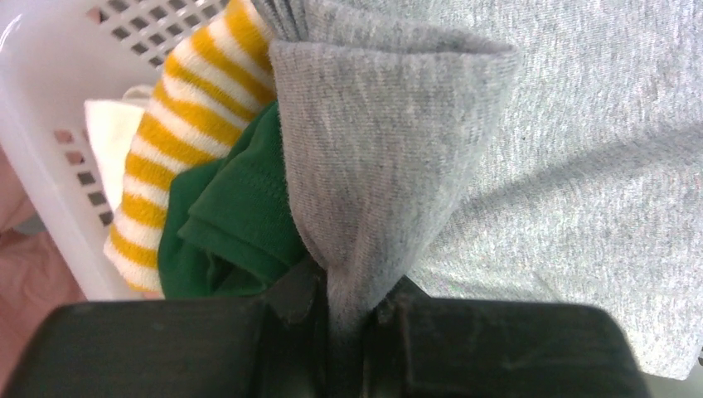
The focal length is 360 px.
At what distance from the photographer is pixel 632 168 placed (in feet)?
0.45

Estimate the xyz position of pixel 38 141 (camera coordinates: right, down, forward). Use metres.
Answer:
(-0.136, -0.026, 0.154)

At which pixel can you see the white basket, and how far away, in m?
(50, 99), 0.161 m

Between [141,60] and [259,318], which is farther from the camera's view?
[141,60]

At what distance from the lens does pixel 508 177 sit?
0.453 ft

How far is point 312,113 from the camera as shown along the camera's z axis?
0.09 metres

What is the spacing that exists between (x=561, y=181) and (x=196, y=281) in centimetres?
15.1

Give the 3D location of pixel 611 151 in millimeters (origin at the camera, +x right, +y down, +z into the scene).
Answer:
(103, -20, 140)

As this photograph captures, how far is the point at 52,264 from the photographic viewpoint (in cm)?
23.5

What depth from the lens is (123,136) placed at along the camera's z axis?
0.16 metres

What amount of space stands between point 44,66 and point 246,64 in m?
0.10

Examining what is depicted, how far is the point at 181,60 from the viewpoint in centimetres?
14.2

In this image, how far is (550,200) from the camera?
13.4cm

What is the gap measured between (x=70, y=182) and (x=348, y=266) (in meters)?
0.15

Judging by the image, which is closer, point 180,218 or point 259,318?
point 259,318

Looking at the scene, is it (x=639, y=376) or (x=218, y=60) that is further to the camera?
(x=218, y=60)

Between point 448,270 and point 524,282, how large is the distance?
0.03 meters

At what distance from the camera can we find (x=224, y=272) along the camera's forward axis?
146mm
